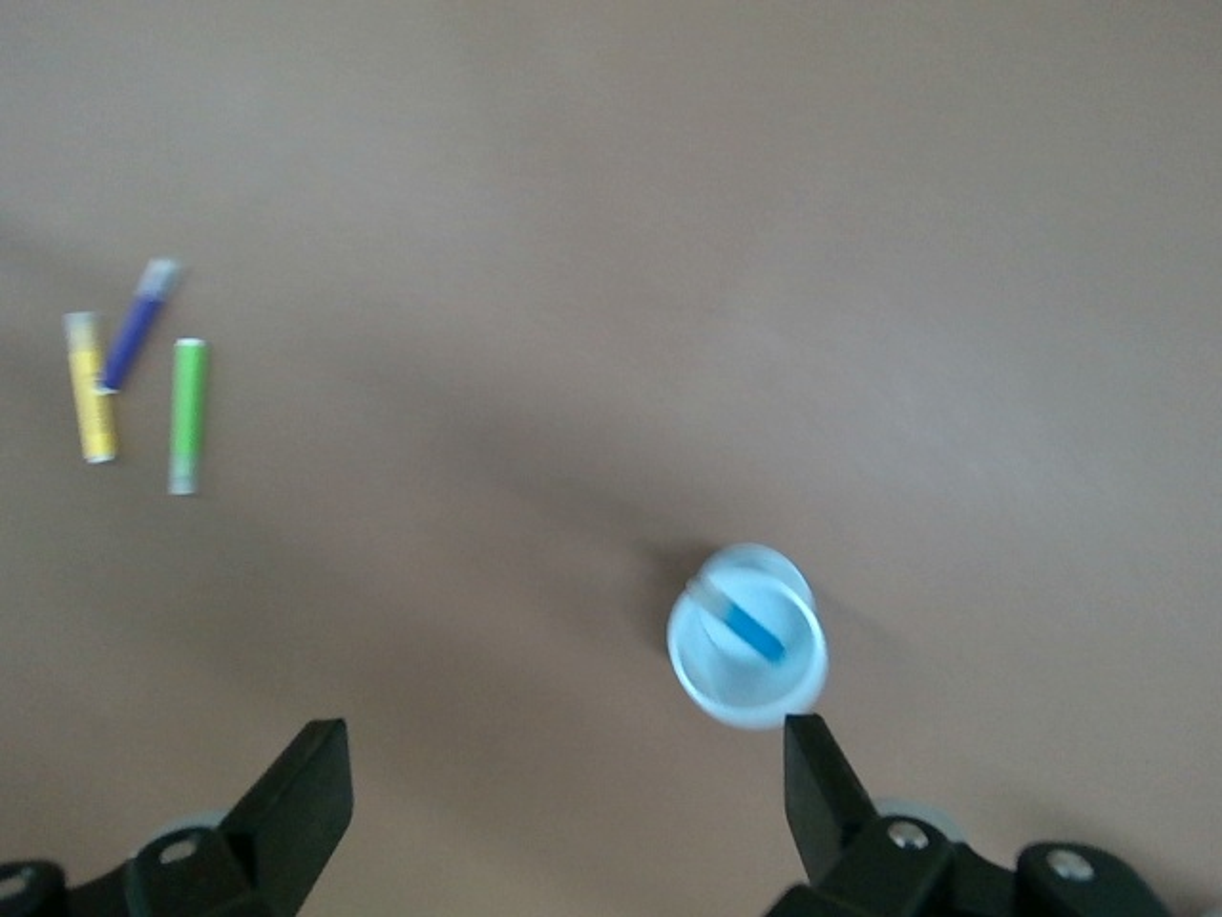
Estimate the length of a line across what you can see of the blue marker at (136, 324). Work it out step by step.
Real span ≈ 12.8 cm
Edges: (103, 391), (169, 259)
Span in pixels = √((169 − 103)² + (391 − 259)²) = 148 px
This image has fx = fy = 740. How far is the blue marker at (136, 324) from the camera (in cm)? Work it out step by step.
Depth = focal length × real span ÷ span in pixels = 740 × 12.8 ÷ 148 = 64.0 cm
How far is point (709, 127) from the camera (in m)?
0.518
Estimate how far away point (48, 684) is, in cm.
67.6
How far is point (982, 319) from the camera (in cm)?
48.3
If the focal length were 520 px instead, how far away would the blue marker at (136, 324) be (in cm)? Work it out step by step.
Depth = focal length × real span ÷ span in pixels = 520 × 12.8 ÷ 148 = 45.0 cm
